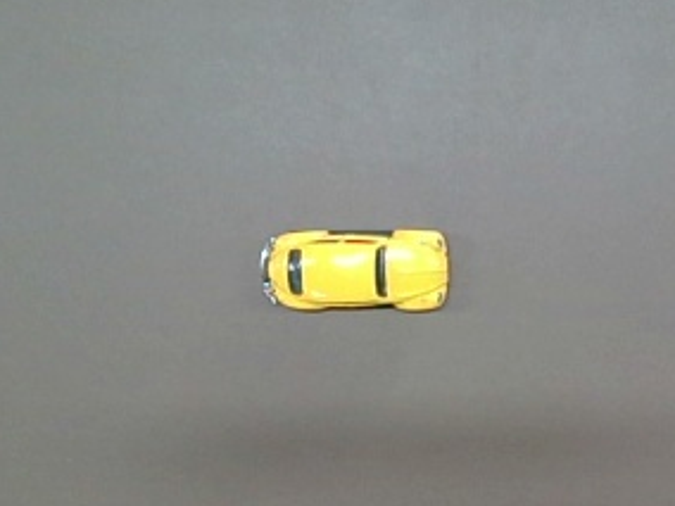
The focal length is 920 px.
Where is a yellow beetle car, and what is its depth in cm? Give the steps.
Location: (319, 269)
Edges: (262, 269), (448, 269)
Size in the image = 448 - 262 = 186 px
Actual size: about 10.8 cm
Depth = focal length * actual size / size in the image = 920 * 10.8 / 186 = 53.4 cm
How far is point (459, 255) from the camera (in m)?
0.551
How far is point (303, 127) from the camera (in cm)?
53.6
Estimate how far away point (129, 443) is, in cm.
57.4
